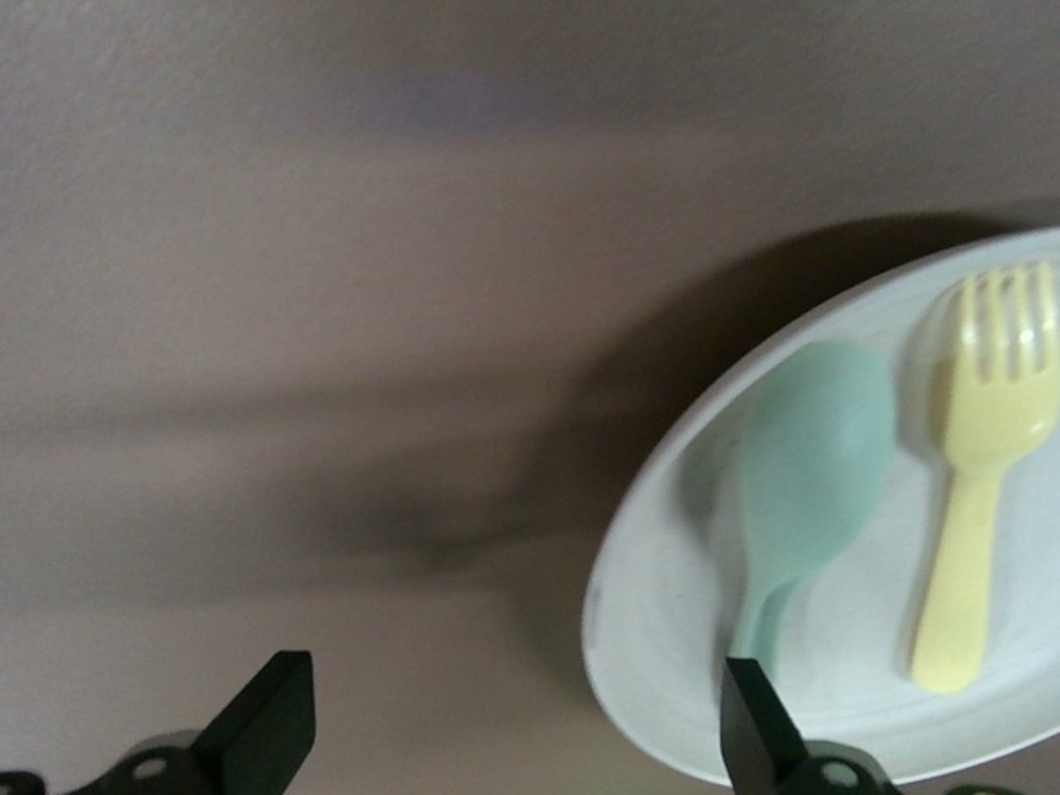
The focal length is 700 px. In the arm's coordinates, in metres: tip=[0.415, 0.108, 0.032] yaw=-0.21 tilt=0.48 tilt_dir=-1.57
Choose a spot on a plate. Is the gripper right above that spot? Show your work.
Plate: pixel (667, 583)
Where the gripper would land: (511, 582)
Offset right in the picture ≈ 0.045 m
Offset up in the picture ≈ -0.003 m
Picture right, in the arm's axes = (cos(yaw), sin(yaw)) = (cos(-0.21), sin(-0.21)) = (0.978, -0.208)
Picture up, in the arm's axes = (-sin(yaw), cos(yaw)) = (0.208, 0.978)
Move = offset right × picture right + offset up × picture up = 0.045 × (0.978, -0.208) + (-0.003) × (0.208, 0.978) = (0.043, -0.012) m
Target = tip + move = (0.415, 0.108) + (0.043, -0.012) = (0.458, 0.096) m
Distance to move = √(0.043² + (-0.012)²) = 0.045 m
Lined up (within 0.02 m)? 0.045 ≥ 0.02, so no
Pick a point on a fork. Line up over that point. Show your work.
Fork: pixel (1005, 392)
Where the gripper would land: (511, 582)
Offset right in the picture ≈ 0.120 m
Offset up in the picture ≈ 0.060 m
Picture right, in the arm's axes = (cos(yaw), sin(yaw)) = (cos(-0.21), sin(-0.21)) = (0.978, -0.208)
Picture up, in the arm's axes = (-sin(yaw), cos(yaw)) = (0.208, 0.978)
Move = offset right × picture right + offset up × picture up = 0.120 × (0.978, -0.208) + 0.060 × (0.208, 0.978) = (0.130, 0.034) m
Target = tip + move = (0.415, 0.108) + (0.130, 0.034) = (0.545, 0.142) m
Distance to move = √(0.130² + 0.034²) = 0.134 m
Lined up already (within 0.02 m)? 0.134 ≥ 0.02, so no
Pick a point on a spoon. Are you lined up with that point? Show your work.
Spoon: pixel (817, 435)
Where the gripper would land: (511, 582)
Offset right in the picture ≈ 0.071 m
Offset up in the picture ≈ 0.056 m
Picture right, in the arm's axes = (cos(yaw), sin(yaw)) = (cos(-0.21), sin(-0.21)) = (0.978, -0.208)
Picture up, in the arm's axes = (-sin(yaw), cos(yaw)) = (0.208, 0.978)
Move = offset right × picture right + offset up × picture up = 0.071 × (0.978, -0.208) + 0.056 × (0.208, 0.978) = (0.081, 0.040) m
Target = tip + move = (0.415, 0.108) + (0.081, 0.040) = (0.496, 0.148) m
Distance to move = √(0.081² + 0.040²) = 0.090 m
Lined up (within 0.02 m)? 0.090 ≥ 0.02, so no
